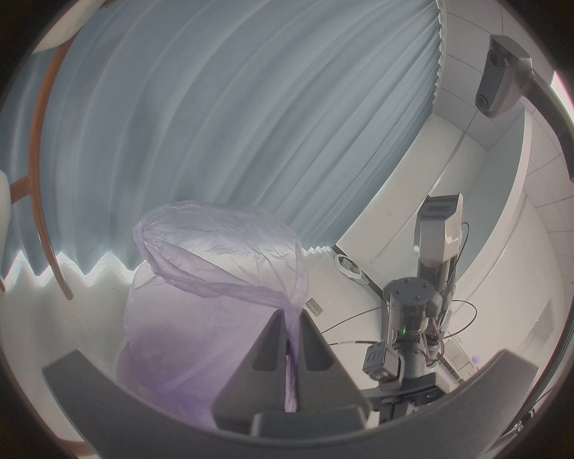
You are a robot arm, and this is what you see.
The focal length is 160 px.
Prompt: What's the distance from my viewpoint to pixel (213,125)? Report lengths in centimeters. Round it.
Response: 39 centimeters

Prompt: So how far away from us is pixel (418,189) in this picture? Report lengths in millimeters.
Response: 1574 millimeters

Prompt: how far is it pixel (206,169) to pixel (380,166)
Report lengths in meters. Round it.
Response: 1.49 meters

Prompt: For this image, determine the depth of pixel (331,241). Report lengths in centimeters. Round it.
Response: 194 centimeters

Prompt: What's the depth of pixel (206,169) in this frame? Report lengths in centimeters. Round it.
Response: 49 centimeters

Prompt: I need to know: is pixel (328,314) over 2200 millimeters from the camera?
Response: no

